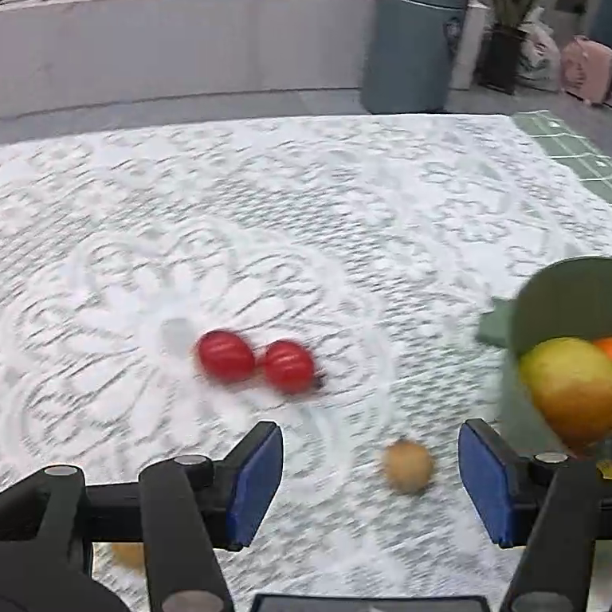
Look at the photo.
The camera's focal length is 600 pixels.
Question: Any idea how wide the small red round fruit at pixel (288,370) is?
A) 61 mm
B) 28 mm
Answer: B)

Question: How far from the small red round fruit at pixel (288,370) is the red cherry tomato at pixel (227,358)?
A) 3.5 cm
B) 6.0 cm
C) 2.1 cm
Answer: A)

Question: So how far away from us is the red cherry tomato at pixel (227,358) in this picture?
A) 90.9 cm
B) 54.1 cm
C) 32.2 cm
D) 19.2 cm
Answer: C)

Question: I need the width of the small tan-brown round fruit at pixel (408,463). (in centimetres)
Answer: 2.6 cm

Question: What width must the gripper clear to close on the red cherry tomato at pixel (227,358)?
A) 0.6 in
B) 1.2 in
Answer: B)

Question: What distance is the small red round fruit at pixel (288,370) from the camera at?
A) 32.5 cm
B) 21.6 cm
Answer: A)

